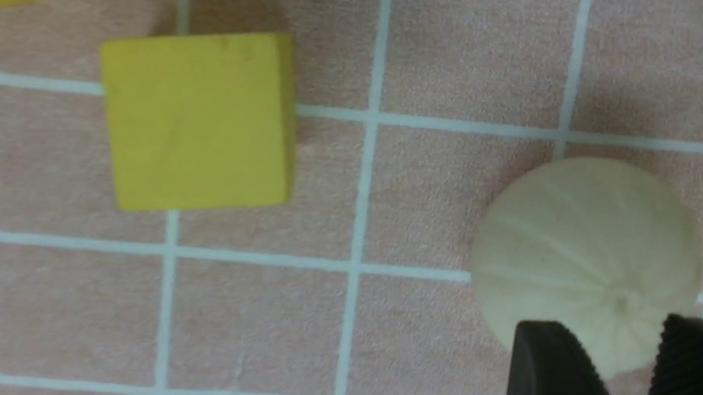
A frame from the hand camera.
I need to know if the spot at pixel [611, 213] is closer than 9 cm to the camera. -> no
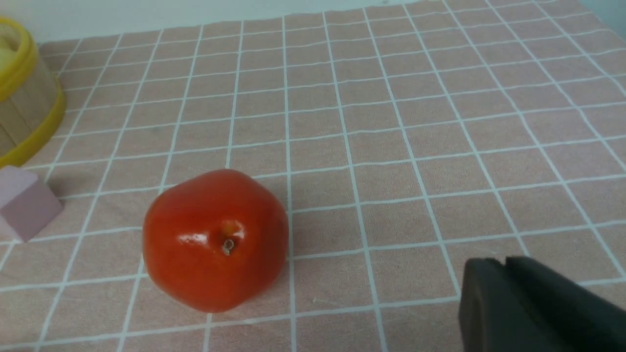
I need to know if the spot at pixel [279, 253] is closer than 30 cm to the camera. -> yes
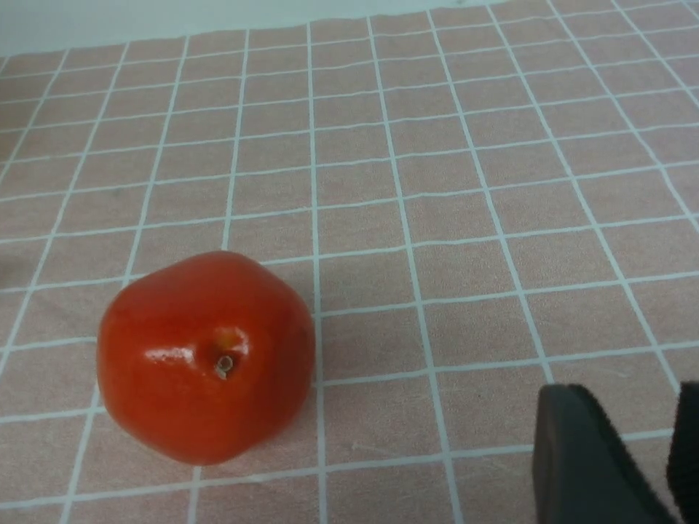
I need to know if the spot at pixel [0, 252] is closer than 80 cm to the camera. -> yes
